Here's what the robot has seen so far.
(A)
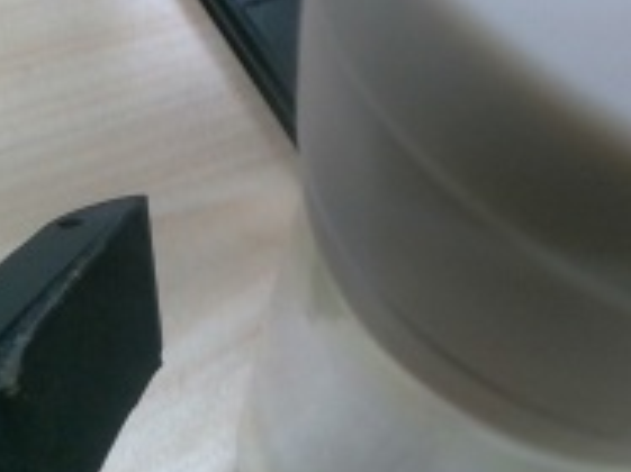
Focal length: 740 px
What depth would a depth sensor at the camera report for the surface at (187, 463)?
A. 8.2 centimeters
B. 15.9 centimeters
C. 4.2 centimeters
B.
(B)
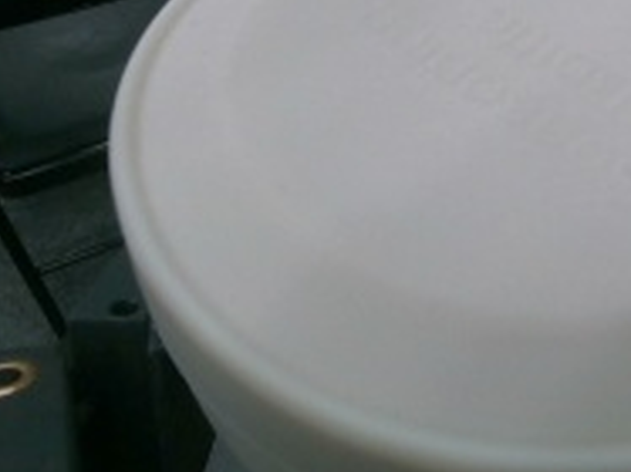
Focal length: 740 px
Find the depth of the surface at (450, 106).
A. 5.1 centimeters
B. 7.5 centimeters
B.
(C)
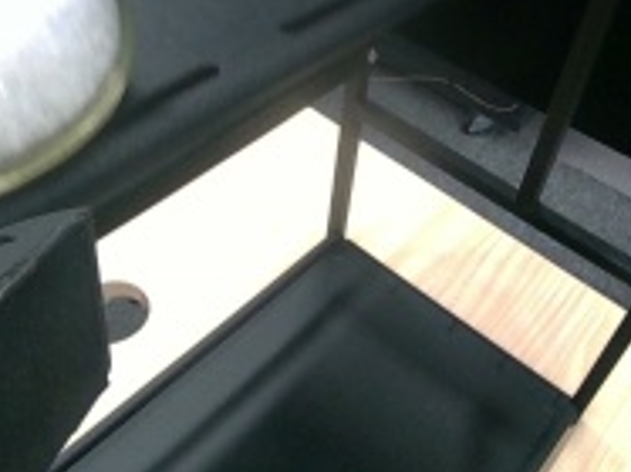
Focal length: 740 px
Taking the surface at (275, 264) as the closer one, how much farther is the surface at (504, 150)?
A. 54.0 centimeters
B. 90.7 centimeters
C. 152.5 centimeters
B.
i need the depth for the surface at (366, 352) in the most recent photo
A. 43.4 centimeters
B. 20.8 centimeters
A.
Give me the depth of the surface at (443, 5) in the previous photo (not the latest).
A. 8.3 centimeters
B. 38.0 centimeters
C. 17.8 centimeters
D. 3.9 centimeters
A.
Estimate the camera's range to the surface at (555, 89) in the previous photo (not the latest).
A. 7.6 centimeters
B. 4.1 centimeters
A.
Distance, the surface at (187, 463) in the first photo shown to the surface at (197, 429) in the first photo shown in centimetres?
0.7 centimeters.
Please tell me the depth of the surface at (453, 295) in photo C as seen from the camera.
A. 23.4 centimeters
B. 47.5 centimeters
B.
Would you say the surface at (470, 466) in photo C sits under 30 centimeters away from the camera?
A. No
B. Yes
A.
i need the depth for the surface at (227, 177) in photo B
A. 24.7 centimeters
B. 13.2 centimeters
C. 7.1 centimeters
C.
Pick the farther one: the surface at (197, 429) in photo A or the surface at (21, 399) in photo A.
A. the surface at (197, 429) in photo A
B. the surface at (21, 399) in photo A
A.
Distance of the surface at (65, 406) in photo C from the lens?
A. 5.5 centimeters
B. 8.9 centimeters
B.
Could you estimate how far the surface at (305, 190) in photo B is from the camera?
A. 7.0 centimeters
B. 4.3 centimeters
A.
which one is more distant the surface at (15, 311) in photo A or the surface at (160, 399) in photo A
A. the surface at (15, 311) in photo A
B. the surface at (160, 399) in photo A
B.
